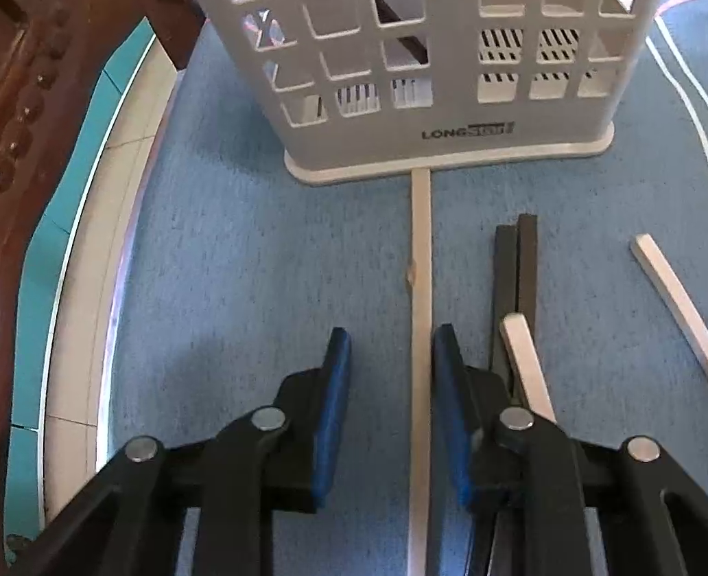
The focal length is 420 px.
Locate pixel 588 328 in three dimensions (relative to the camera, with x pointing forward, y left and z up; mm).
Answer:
(117, -73, -14)

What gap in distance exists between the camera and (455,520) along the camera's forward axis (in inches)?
4.20

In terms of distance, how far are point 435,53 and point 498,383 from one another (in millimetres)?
87

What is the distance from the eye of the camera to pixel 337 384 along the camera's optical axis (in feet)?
0.325

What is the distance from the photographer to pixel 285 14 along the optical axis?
3.49 inches

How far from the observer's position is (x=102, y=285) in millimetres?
706

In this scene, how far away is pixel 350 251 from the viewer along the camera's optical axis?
0.472ft

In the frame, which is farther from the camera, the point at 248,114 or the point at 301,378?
the point at 248,114

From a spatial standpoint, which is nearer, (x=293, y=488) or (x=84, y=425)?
(x=293, y=488)

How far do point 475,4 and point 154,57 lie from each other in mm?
1173

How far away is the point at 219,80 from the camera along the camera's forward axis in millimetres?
158

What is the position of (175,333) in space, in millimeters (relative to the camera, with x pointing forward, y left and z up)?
(130, 59, -16)

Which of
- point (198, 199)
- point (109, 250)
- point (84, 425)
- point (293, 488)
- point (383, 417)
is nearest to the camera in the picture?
point (293, 488)

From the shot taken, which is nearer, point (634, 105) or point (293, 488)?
point (293, 488)

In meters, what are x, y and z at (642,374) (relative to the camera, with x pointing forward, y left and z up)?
(0.107, -0.089, -0.030)

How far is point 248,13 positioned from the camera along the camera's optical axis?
8.8 cm

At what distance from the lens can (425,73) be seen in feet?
0.354

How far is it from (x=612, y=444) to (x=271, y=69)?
15.0 centimetres

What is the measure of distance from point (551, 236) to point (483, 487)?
9.6cm

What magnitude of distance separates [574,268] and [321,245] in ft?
0.285

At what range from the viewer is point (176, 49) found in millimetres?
208

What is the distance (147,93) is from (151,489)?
1.080 meters

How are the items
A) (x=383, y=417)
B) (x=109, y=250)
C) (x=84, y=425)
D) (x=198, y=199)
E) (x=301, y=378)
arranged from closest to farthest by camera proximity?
(x=301, y=378) < (x=383, y=417) < (x=198, y=199) < (x=84, y=425) < (x=109, y=250)
